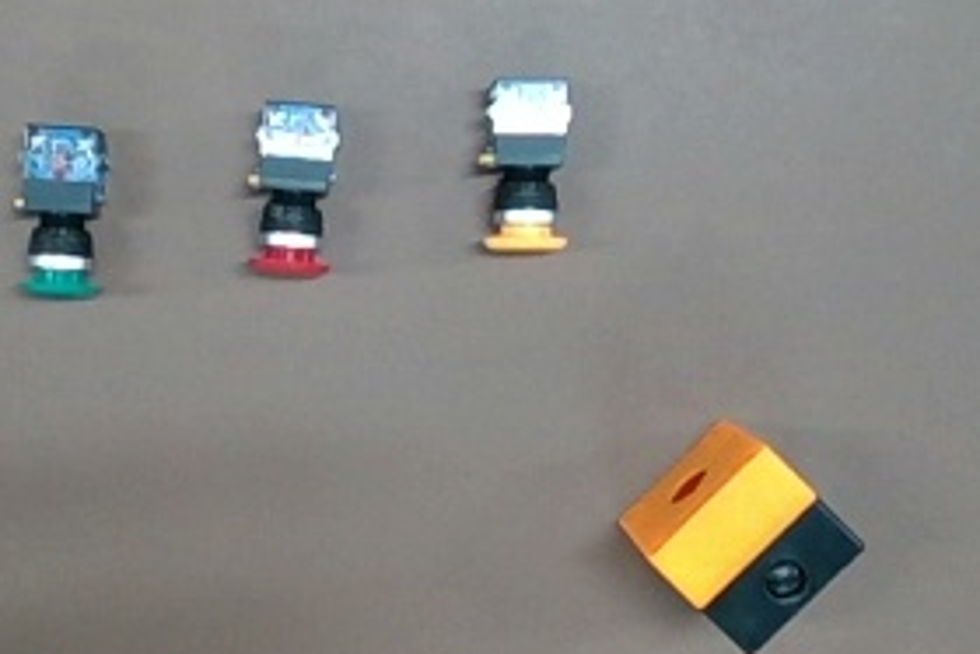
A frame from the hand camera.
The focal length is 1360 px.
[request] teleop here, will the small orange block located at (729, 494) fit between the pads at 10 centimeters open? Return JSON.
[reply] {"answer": true}
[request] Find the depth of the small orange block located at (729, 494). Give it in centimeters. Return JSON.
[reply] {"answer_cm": 58.5}
